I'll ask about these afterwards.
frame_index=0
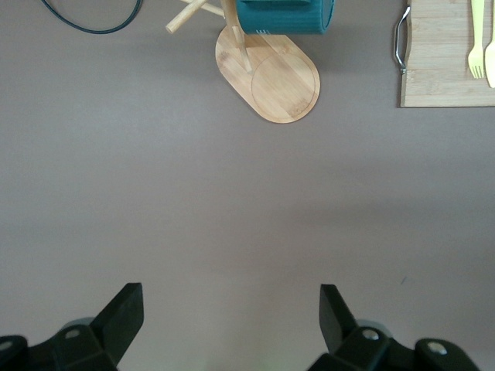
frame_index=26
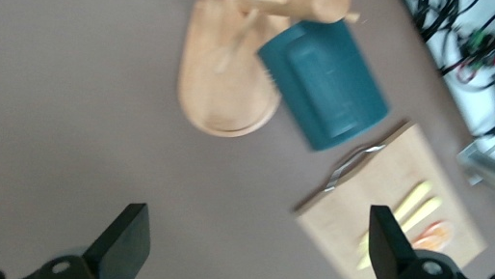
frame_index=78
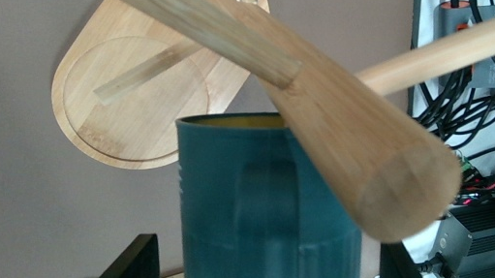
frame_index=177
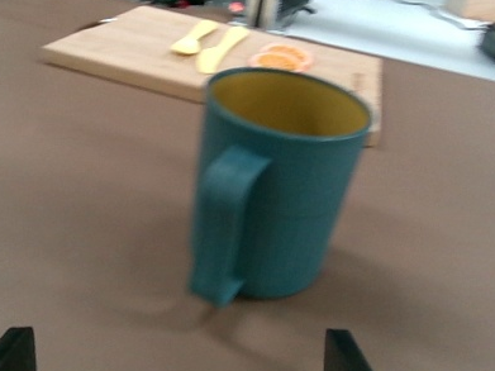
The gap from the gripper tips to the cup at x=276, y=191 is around 83 mm.
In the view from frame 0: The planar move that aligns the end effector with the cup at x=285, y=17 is 48 mm right and 234 mm up.
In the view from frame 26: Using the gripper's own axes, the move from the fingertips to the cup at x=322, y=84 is 39 mm right, 54 mm up and 108 mm forward.
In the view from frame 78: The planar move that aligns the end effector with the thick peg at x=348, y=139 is 22 mm right and 65 mm up.
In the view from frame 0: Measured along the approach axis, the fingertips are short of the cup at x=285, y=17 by 180 mm.
